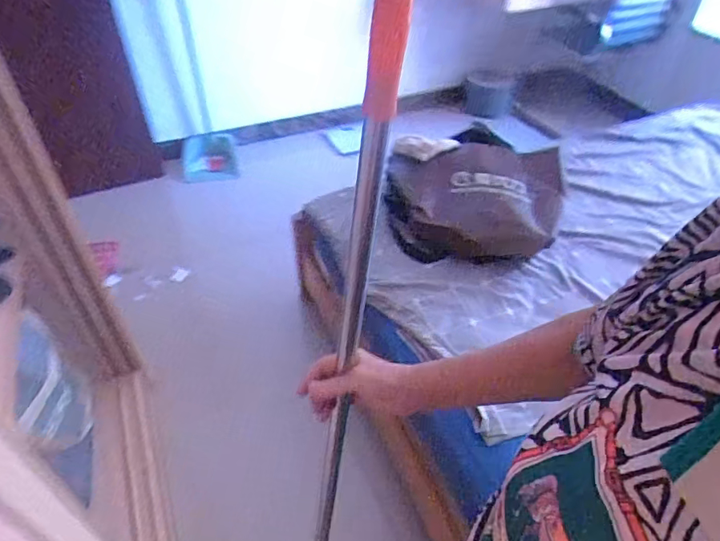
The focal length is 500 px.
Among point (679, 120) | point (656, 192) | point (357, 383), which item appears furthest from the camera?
point (679, 120)

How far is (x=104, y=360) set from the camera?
4.394 ft

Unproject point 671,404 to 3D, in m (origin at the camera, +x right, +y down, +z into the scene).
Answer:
(0.151, 0.065, 0.245)

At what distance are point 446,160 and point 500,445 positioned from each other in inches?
29.60

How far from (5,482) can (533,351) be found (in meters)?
0.56

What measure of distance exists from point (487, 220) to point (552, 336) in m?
0.85

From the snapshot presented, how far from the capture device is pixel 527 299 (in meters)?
1.21

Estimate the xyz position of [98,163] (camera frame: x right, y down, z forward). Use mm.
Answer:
(-1261, -516, 2430)

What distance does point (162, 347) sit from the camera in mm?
2006

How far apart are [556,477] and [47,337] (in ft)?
3.79

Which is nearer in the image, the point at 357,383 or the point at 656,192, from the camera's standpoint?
the point at 357,383

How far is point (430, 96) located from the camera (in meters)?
2.77

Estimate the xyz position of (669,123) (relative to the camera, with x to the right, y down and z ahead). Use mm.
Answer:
(1242, -590, 2021)

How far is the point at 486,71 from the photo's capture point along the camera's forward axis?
2639 mm

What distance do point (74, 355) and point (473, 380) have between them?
1116 millimetres

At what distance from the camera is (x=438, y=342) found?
3.681 ft

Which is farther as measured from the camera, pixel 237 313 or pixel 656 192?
pixel 237 313

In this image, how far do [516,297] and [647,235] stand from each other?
49.7 cm

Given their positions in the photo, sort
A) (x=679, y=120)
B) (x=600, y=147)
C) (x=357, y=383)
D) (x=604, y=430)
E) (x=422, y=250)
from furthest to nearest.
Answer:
(x=679, y=120)
(x=600, y=147)
(x=422, y=250)
(x=357, y=383)
(x=604, y=430)

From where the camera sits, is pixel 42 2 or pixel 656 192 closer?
pixel 656 192

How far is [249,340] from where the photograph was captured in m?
2.16

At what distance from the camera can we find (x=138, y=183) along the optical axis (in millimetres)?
2507

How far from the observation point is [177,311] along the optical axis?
1.99m
